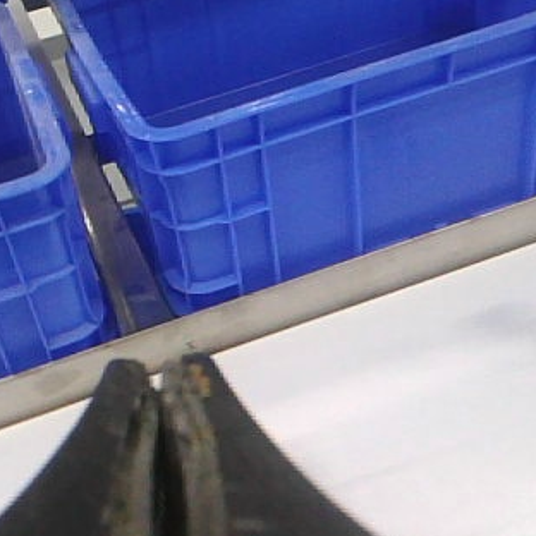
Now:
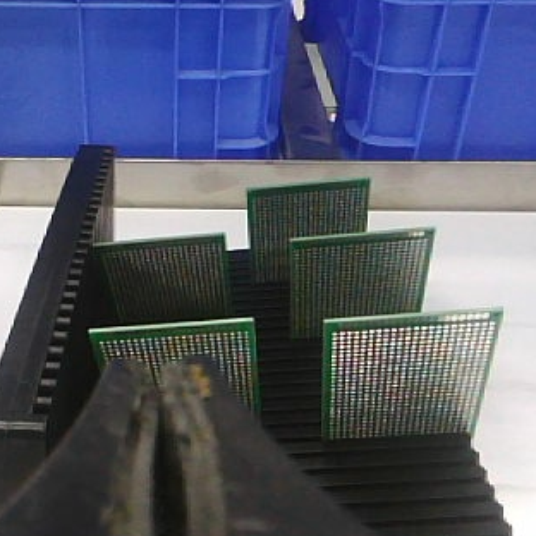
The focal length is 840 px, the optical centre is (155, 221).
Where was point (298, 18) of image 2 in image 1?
[89, 136]
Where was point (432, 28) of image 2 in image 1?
[216, 181]
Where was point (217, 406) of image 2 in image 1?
on the gripper
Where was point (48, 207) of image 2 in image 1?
out of view
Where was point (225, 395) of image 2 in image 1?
on the gripper
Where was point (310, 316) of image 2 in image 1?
out of view
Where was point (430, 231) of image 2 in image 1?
hidden
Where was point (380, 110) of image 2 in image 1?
[195, 262]
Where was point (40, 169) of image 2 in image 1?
out of view
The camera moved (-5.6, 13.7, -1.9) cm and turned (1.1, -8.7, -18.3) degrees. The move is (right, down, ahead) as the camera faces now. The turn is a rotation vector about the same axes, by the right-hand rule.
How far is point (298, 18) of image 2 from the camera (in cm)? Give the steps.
Same point in image 1: (89, 136)
Lens distortion: small
With the camera's turn undone = (89, 136) rotated by (-1.1, 8.7, 18.3) degrees = (242, 156)
Disparity in y = 156 − 18 = 138 px
Pixels from centre = 156 − 221 = -65 px
Depth = (focal length × move down − pixels from centre × move ahead) / disparity = (840 × 13.7 − (-65) × (-1.9)) / 138 = (11508 − 123.5) / 138 = 11384.5 / 138 = 82.5 cm
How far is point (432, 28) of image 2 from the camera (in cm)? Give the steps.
Same point in image 1: (216, 181)
Lens distortion: small
With the camera's turn undone = (216, 181) rotated by (-1.1, 8.7, 18.3) degrees = (352, 238)
Disparity in y = 238 − 28 = 210 px
Pixels from centre = 238 − 221 = 17 px
Depth = (focal length × move down − pixels from centre × move ahead) / disparity = (840 × 13.7 − 17 × (-1.9)) / 210 = (11508 − (-32.3)) / 210 = 11540.3 / 210 = 55.0 cm
